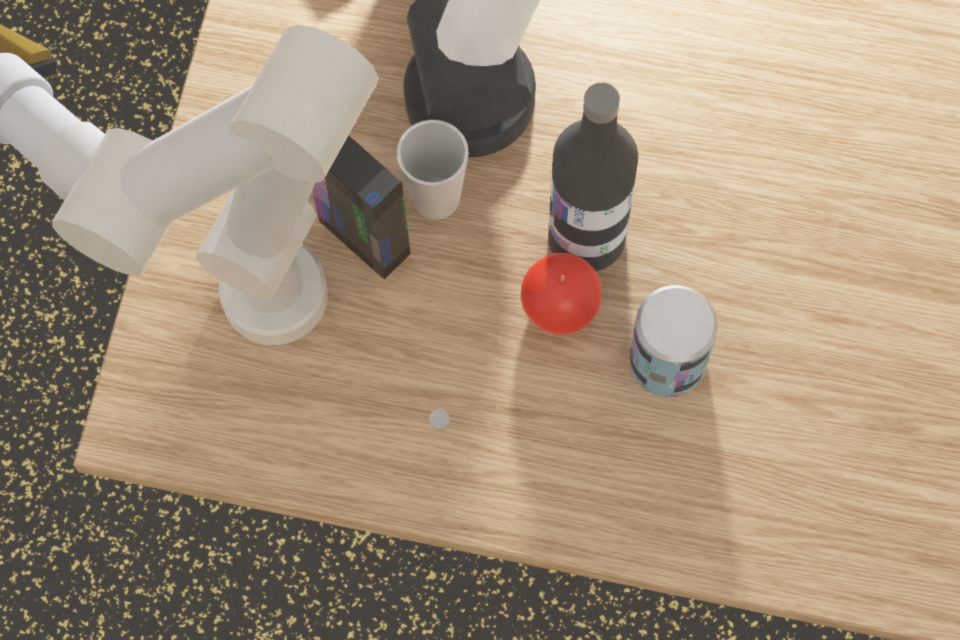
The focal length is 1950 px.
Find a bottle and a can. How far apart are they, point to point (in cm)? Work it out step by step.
Bottle: pixel (593, 182), depth: about 170.1 cm
Can: pixel (672, 340), depth: about 174.7 cm
Difference in the image plane: about 15.7 cm
Depth difference = 174.7 - 170.1 = 4.6 cm
Straight-line distance = sqrt(difference in the image plane^2 + depth difference^2) = sqrt(15.7^2 + 4.6^2) = 16.4 cm
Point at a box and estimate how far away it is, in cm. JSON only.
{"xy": [364, 208], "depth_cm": 174.2}
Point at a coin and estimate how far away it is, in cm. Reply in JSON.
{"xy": [439, 419], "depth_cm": 183.7}
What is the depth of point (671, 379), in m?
1.790
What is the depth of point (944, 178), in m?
1.917
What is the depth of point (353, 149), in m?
1.743
